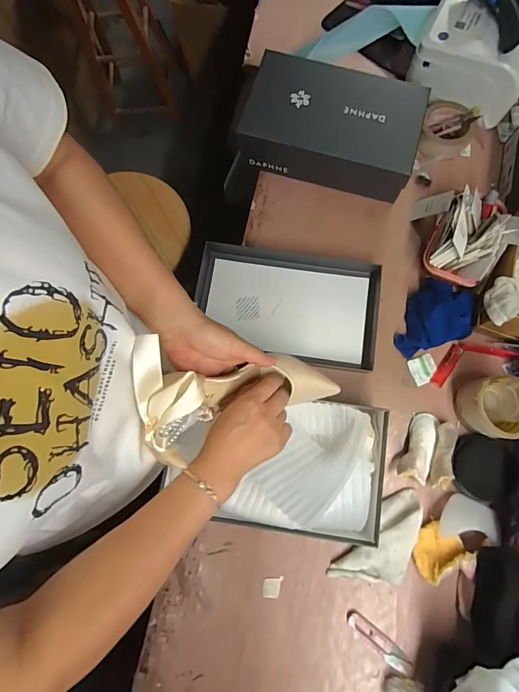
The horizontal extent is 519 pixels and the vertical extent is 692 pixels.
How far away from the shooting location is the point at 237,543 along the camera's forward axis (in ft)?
1.947

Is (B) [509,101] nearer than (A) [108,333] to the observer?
No

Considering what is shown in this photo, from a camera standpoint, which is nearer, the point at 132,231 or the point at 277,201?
the point at 132,231

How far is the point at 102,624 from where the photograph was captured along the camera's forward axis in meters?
0.323

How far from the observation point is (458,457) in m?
0.583

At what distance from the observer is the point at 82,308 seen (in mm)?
277

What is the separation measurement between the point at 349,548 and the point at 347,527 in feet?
0.186

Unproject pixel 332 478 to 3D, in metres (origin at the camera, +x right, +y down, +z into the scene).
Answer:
(0.094, 0.166, 0.488)

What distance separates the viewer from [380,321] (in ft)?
2.082

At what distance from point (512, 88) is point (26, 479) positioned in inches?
33.30

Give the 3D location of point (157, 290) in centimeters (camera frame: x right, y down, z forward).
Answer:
(-10.6, -6.0, 40.2)

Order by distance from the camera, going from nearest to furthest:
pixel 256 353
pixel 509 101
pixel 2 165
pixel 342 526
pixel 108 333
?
pixel 2 165 → pixel 108 333 → pixel 256 353 → pixel 342 526 → pixel 509 101

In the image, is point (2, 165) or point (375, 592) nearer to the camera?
point (2, 165)

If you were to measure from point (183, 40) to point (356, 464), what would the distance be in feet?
4.782

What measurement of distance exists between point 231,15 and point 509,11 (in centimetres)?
89.4

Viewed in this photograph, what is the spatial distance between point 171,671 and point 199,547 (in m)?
0.155

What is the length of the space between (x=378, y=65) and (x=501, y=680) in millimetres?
985

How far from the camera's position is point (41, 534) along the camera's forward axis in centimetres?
40.0

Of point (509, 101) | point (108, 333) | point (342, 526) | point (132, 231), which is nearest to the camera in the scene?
point (108, 333)

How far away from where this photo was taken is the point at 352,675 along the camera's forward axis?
1.794 ft

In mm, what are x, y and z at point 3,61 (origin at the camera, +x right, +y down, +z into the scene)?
(-173, -195, 256)

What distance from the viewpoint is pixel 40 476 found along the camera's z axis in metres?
0.262

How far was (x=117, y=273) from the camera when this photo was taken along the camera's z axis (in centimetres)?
38.8
